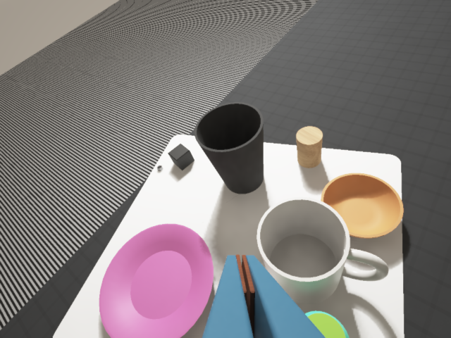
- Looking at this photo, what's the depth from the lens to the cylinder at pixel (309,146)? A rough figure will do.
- 361mm
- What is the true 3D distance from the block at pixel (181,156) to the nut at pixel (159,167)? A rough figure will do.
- 60mm
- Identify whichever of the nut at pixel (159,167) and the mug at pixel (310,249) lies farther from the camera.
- the nut
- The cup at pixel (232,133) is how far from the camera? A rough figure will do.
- 389mm
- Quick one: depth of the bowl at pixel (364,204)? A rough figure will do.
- 339mm
